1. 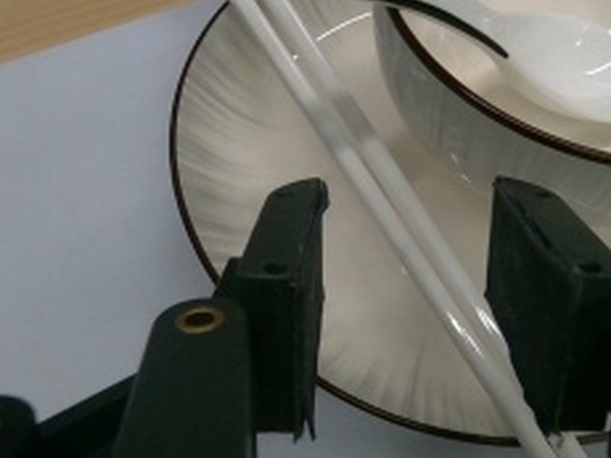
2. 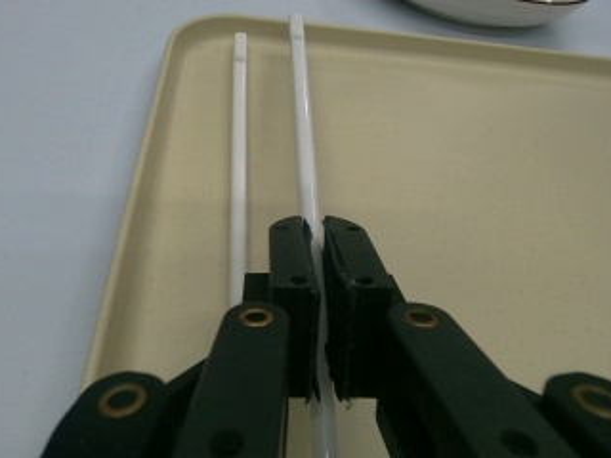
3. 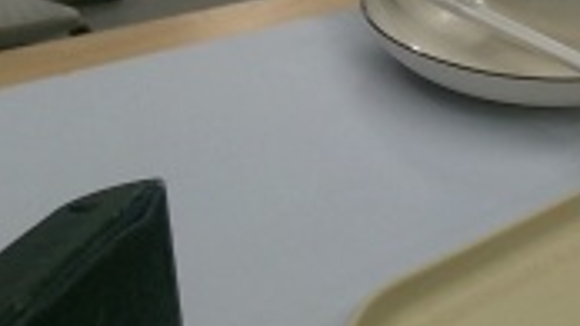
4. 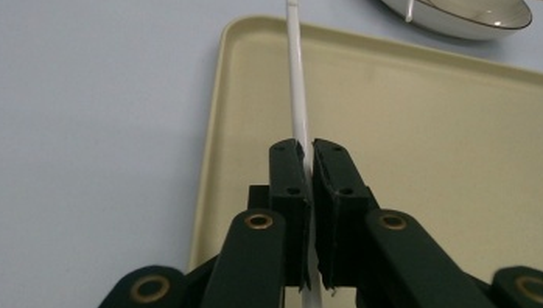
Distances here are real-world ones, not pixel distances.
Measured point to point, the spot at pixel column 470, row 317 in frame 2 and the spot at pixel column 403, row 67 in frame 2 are 0.16 m apart.
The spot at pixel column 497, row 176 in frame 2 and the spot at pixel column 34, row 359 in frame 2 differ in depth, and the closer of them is the spot at pixel column 34, row 359 in frame 2.
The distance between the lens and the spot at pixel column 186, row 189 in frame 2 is 0.15 m.
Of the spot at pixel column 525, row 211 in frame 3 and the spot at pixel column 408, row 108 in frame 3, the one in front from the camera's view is the spot at pixel column 525, row 211 in frame 3.
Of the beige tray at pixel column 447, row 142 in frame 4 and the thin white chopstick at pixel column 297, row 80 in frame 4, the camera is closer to the thin white chopstick.
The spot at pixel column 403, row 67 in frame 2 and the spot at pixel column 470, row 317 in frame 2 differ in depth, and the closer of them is the spot at pixel column 470, row 317 in frame 2.
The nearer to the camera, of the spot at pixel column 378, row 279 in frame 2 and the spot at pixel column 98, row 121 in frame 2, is the spot at pixel column 378, row 279 in frame 2.
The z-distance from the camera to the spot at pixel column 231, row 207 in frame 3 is 0.28 m.
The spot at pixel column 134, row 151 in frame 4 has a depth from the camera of 0.16 m.
